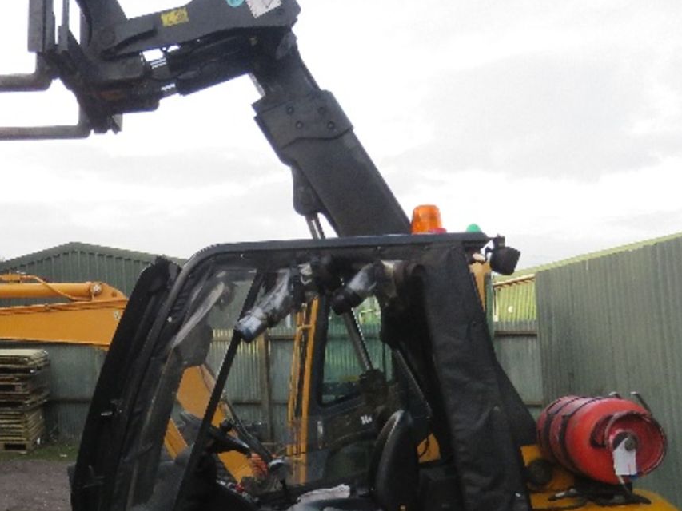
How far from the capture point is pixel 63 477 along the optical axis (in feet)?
44.9

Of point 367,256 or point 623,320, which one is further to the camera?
point 623,320

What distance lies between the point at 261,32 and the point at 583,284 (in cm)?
333

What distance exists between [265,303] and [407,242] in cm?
66

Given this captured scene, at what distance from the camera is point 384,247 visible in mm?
4066

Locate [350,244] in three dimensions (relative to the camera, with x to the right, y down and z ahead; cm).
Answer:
(3, -4, 402)

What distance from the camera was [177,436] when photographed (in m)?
4.06

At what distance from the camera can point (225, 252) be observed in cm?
402

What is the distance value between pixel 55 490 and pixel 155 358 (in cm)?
941

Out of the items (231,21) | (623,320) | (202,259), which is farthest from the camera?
(623,320)

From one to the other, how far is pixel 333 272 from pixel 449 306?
0.49 meters

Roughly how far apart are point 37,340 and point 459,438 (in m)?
2.94

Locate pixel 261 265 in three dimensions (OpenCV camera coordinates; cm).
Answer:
(-33, 4, 404)

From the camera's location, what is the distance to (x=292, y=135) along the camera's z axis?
541 cm

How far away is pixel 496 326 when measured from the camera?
14.4 m

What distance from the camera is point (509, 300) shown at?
15.9 metres

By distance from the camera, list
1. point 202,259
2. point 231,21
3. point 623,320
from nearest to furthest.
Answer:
1. point 202,259
2. point 231,21
3. point 623,320

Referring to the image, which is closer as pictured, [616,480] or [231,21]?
[616,480]

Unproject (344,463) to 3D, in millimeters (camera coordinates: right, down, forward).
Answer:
(15, 961, 4468)

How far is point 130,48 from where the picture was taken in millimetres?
5178

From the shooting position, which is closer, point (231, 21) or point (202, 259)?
point (202, 259)

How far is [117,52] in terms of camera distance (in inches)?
205

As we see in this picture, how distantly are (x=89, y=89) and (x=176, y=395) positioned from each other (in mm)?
1982
